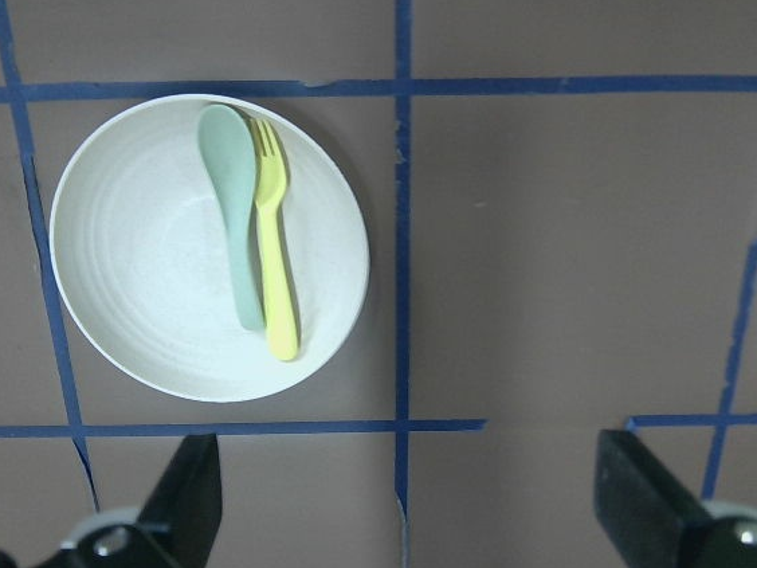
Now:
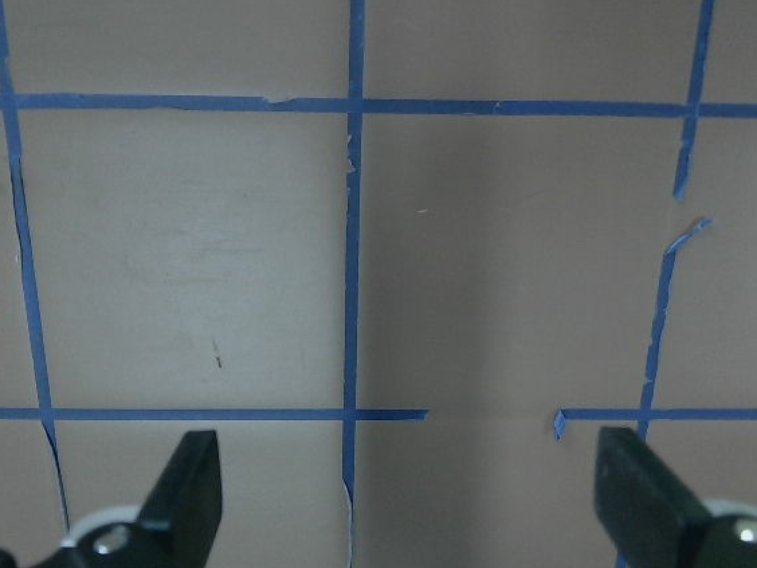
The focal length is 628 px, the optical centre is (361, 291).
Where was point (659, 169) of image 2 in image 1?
[751, 149]
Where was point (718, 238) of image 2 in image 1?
out of view
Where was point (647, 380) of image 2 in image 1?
[727, 384]
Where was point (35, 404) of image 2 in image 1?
[65, 422]
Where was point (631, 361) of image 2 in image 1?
[711, 362]
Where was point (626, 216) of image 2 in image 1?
[711, 203]
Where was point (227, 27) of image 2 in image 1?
[258, 1]
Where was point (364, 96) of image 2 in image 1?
[413, 76]
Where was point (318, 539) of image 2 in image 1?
[368, 553]
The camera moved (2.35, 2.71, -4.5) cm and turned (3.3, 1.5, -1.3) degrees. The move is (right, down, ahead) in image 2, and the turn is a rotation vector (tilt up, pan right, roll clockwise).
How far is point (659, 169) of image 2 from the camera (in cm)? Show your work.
In image 1: (751, 149)
Lens distortion: small
Corrected for the turn = (751, 149) rotated by (-3.3, -1.5, 1.3) degrees = (727, 197)
Shift in x = 727 - 659 = 68 px
Pixels from centre = 727 - 361 = 366 px
Depth = (focal length × move right - pixels from centre × move ahead) / shift = (628 × 2.35 - 366 × (-4.5)) / 68 = (1475.8 - (-1647)) / 68 = 3122.8 / 68 = 45.9 cm
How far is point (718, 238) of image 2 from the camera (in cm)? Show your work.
In image 1: out of view, so can't triangulate
Depth ≈ 47.0 cm
